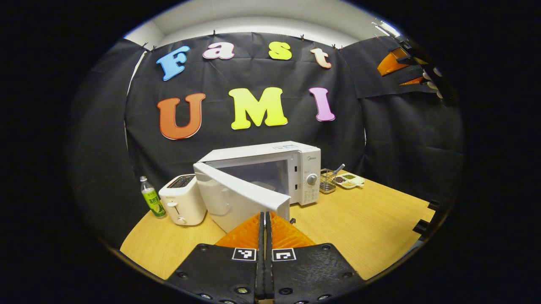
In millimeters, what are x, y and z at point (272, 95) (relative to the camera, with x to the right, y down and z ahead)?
(20, -424, 785)

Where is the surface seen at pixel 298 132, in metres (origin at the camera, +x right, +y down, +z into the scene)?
(0.185, -0.159, 0.836)

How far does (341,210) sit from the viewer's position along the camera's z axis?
0.406 meters

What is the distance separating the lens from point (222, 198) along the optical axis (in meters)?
0.229

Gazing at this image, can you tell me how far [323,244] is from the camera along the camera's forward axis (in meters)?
0.065

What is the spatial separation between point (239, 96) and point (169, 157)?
580 mm

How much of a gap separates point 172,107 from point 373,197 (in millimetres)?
1154

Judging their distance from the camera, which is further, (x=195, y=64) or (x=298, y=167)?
(x=195, y=64)

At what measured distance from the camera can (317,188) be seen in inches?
18.01

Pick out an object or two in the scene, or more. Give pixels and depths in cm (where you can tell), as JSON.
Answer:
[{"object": "wooden table", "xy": [372, 228]}, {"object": "small wire basket", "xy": [328, 182]}, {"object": "green-labelled bottle", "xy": [149, 199]}, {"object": "white microwave", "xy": [296, 162], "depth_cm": 44.5}, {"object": "white toaster", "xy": [182, 202], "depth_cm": 32.6}, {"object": "divided dish", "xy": [351, 180], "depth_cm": 59.3}]

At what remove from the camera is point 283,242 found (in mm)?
79

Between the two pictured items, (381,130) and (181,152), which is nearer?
(181,152)

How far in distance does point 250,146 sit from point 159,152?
0.549 meters

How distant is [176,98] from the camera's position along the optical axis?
599 millimetres

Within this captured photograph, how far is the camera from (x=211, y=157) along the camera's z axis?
40.9cm

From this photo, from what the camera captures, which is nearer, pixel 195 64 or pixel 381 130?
pixel 195 64

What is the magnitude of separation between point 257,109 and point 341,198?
698 millimetres

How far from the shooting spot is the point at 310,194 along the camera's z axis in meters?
0.455
